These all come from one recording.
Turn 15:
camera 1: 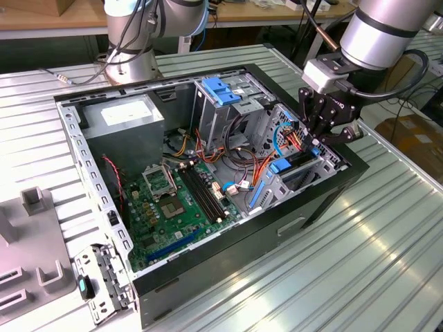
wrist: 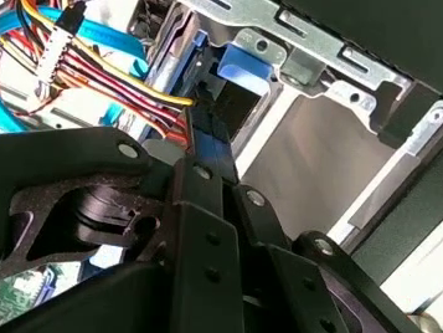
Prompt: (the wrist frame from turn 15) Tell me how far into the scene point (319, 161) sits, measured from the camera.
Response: 26.0 centimeters.

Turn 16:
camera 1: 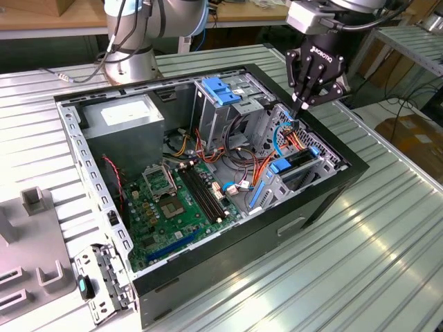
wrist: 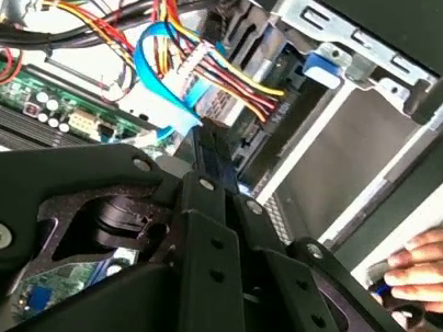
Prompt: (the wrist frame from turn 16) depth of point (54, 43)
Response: 28.3 centimeters.

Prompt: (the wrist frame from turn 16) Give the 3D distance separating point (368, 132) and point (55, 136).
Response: 24.0 centimeters.

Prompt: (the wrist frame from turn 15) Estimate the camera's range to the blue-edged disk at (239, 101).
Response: 16.9 centimeters.

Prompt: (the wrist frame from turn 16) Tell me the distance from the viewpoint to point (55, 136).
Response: 35.2 centimeters.

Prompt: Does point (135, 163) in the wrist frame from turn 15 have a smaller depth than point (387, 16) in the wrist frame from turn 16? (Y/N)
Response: Y.

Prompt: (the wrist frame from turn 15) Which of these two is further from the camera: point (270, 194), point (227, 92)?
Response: Point (270, 194).

